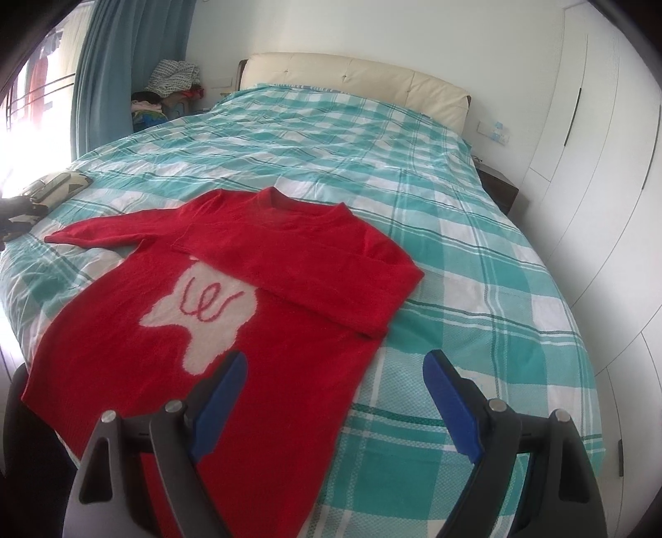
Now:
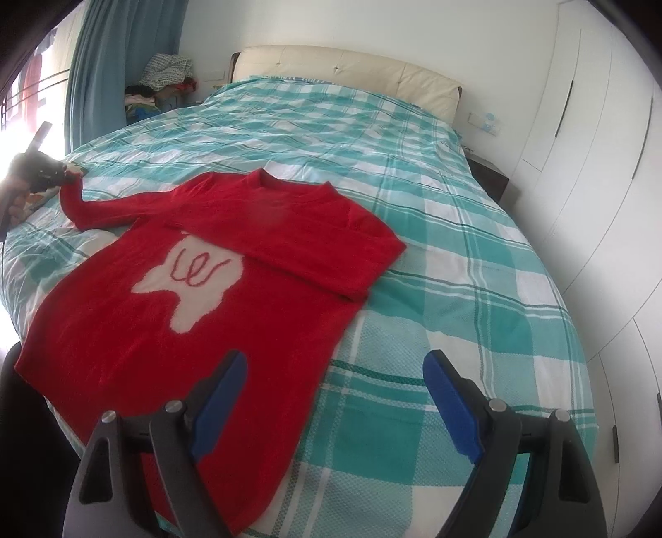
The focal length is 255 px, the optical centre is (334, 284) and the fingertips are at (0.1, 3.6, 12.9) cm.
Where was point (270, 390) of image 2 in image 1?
[291, 437]
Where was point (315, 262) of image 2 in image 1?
[332, 295]
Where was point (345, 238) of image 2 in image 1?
[362, 267]
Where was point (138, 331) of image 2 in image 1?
[149, 369]
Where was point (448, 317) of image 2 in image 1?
[466, 350]
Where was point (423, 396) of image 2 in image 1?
[442, 436]
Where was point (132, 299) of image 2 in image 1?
[141, 332]
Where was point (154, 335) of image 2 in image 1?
[166, 375]
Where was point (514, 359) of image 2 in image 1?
[529, 389]
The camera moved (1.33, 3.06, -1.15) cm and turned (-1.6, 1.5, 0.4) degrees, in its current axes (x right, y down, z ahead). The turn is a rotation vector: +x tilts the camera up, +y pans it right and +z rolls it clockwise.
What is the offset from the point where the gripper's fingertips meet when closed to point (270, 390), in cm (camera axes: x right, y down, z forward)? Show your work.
In image 1: (291, 437)
Lens distortion: too large to triangulate
Depth by eye ~ 18.5 cm
Right of the camera ~ -5.1 cm
Down from the camera ~ 8.4 cm
Offset = (right, down, depth) - fingertips = (-5.1, 8.4, 18.5) - (0.1, 3.6, 12.9) = (-5.2, 4.8, 5.6) cm
Is that point where the fingertips would close? no
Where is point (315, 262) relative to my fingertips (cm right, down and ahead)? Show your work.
In image 1: (332, 295)
Lens distortion: small
With the camera's turn undone = (332, 295) rotated by (1.6, -1.5, -0.4) degrees = (325, 288)
Parallax in y = 288 - 262 = 26 px
Pixels from centre = 288 - 284 = 4 px
Depth = (focal length * move down - pixels from centre * move ahead) / parallax = (255 * 3.06 - 4 * (-1.15)) / 26 = (780.3 - (-4.6)) / 26 = 784.9 / 26 = 30.2 cm
Right of the camera = (x - centre x) * depth / focal length = (315 - 334) * 30.2 / 255 = -2.3 cm
Down from the camera = (y - centre y) * depth / focal length = (262 - 284) * 30.2 / 255 = -2.6 cm
Offset = (right, down, depth) - fingertips = (-2.3, -2.6, 30.2) - (0.1, 3.6, 12.9) = (-2.4, -6.2, 17.3) cm
Is that point where the fingertips would close? no
